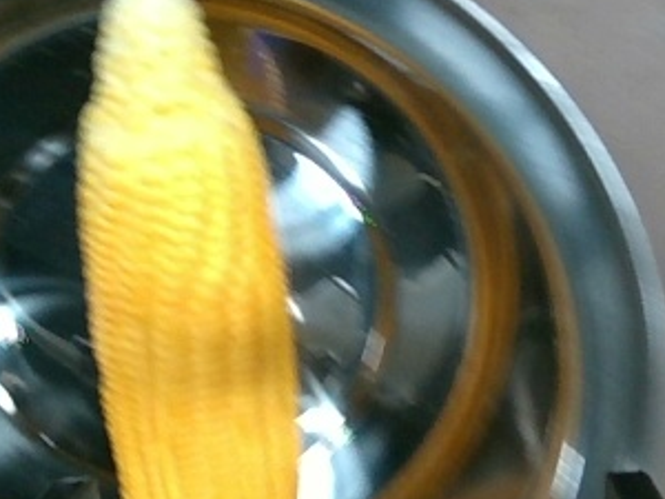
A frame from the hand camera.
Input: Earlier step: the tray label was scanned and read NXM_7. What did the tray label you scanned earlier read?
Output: The tray label read NXM_7.
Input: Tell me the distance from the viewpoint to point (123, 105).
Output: approximately 19.1 cm
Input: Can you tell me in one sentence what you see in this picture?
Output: I see a slightly blurry close-up of a yellow ear of corn over a shiny, round metal dish.
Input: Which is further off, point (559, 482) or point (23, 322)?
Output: point (23, 322)
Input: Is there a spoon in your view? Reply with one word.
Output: No
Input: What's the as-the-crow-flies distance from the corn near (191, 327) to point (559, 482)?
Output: approximately 9.8 cm
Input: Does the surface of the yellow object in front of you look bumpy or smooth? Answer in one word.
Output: Bumpy
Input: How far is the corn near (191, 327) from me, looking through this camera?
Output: approximately 21.3 cm
